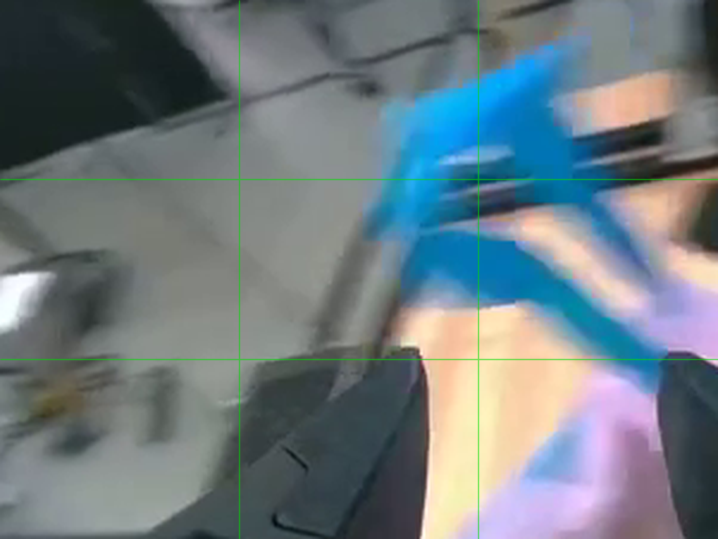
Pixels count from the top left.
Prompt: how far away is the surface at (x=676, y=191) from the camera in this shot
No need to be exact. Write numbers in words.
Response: seventy centimetres

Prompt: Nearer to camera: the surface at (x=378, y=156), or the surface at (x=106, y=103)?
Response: the surface at (x=378, y=156)

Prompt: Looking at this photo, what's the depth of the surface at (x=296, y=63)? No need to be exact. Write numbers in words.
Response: three hundred seventy-two centimetres

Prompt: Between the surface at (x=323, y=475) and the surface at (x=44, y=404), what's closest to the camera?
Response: the surface at (x=323, y=475)

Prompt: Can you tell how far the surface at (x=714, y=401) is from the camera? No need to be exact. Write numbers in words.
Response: eight centimetres

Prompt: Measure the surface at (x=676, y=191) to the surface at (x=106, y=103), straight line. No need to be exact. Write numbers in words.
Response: three hundred fifty-two centimetres

